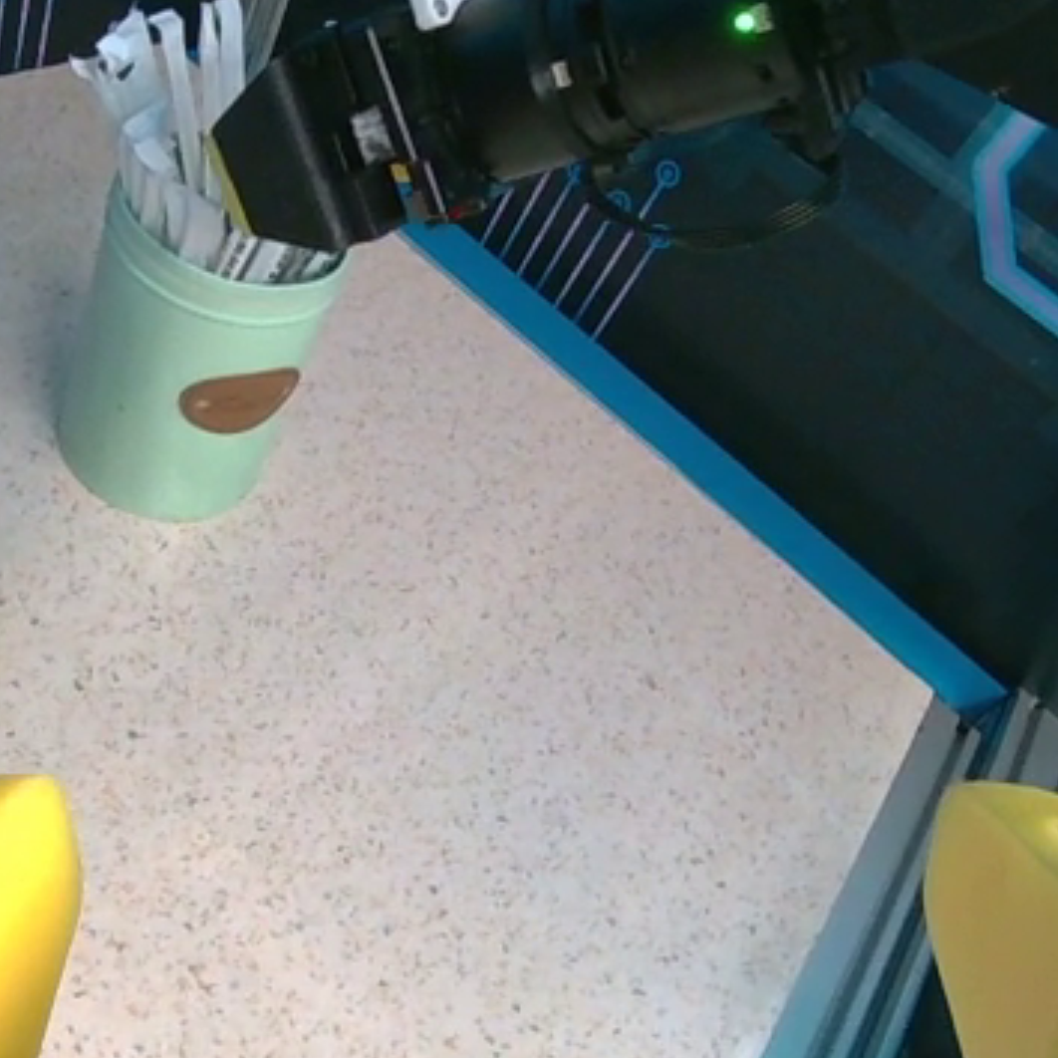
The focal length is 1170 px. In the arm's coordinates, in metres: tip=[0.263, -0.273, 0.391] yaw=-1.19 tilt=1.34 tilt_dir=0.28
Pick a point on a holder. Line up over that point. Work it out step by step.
Holder: pixel (189, 387)
Spot straight below the gripper: below the image
Gap right in the image ~ -0.029 m
Gap up in the image ~ 0.342 m
Image right, in the arm's axes = (cos(yaw), sin(yaw)) = (cos(-1.19), sin(-1.19)) = (0.372, -0.928)
Image up, in the arm's axes = (-sin(yaw), cos(yaw)) = (0.928, 0.372)
Move = gap right * image right + gap up * image up = -0.029 * (0.372, -0.928) + 0.342 * (0.928, 0.372) = (0.307, 0.154) m
Target = tip + move = (0.263, -0.273) + (0.307, 0.154) = (0.570, -0.119) m
Length of the move = sqrt(0.307**2 + 0.154**2) = 0.343 m
Lined up before moving (within 0.02 m)? 0.343 >= 0.02, so no
